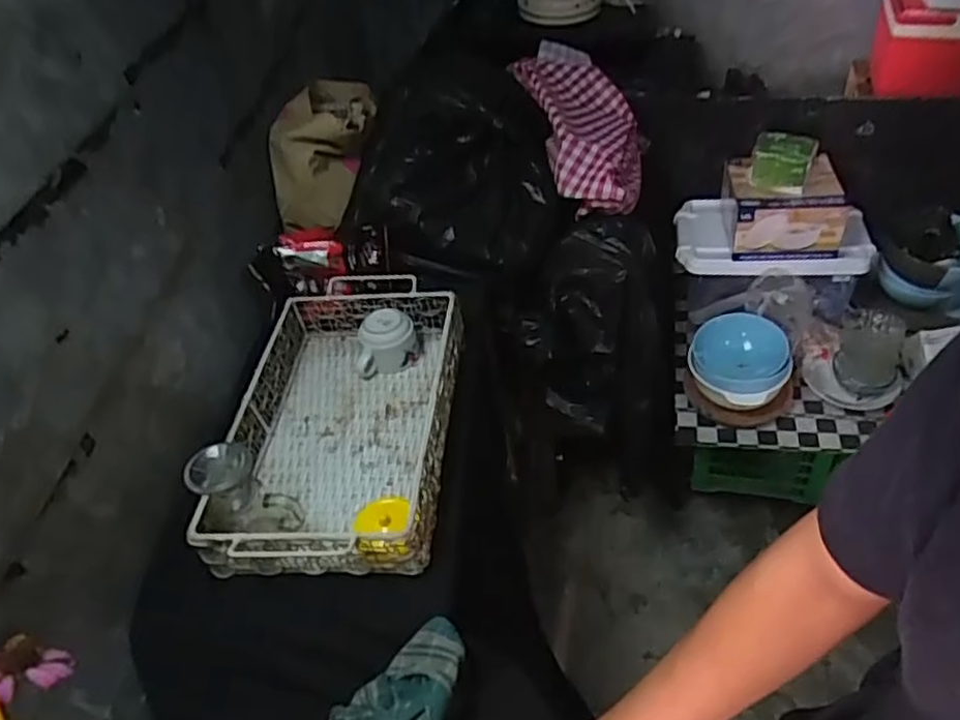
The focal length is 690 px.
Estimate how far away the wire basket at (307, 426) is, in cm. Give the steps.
Edge pixels: (342, 276), (342, 574)
Physical size ≈ 37.8 cm
Size in the image = 574 − 276 = 298 px
Depth = focal length × physical size ÷ size in the image = 690 × 37.8 ÷ 298 = 87.5 cm
